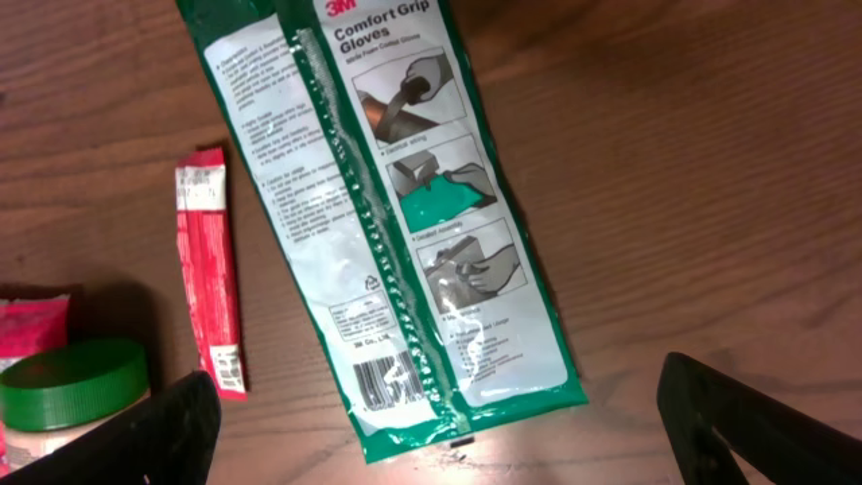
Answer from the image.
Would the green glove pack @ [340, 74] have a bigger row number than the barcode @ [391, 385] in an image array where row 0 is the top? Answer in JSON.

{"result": "no"}

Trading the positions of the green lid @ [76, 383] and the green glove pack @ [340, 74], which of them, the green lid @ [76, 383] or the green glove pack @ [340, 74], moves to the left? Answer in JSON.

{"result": "the green glove pack"}

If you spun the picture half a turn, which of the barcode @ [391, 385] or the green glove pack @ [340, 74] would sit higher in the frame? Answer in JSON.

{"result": "the barcode"}

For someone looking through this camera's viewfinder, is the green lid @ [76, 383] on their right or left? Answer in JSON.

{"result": "left"}

